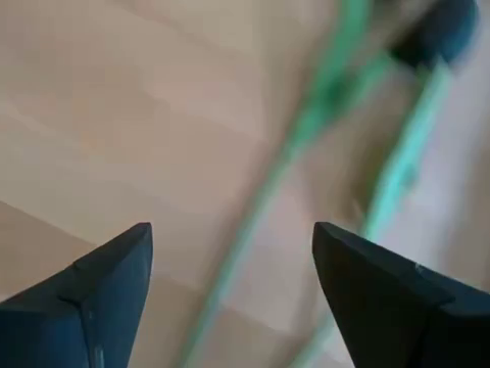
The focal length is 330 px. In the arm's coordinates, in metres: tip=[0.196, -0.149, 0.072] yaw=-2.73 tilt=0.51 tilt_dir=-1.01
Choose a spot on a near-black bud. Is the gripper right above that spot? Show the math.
Near-black bud: pixel (445, 25)
Going straight down, the gripper lands at: (232, 233)
Error right in the image: about 0.125 m
Error up in the image: about 0.119 m
Image right, in the arm's axes = (cos(yaw), sin(yaw)) = (cos(-2.73), sin(-2.73)) = (-0.916, -0.400)
Image up, in the arm's axes = (-sin(yaw), cos(yaw)) = (0.400, -0.916)
Move = error right * image right + error up * image up = 0.125 * (-0.916, -0.400) + 0.119 * (0.400, -0.916) = (-0.067, -0.159) m
New position = tip + move = (0.196, -0.149) + (-0.067, -0.159) = (0.129, -0.308) m
Length of the move = sqrt((-0.067)^2 + (-0.159)^2) = 0.173 m
Lined up (within 0.02 m)? 0.173 >= 0.02, so no
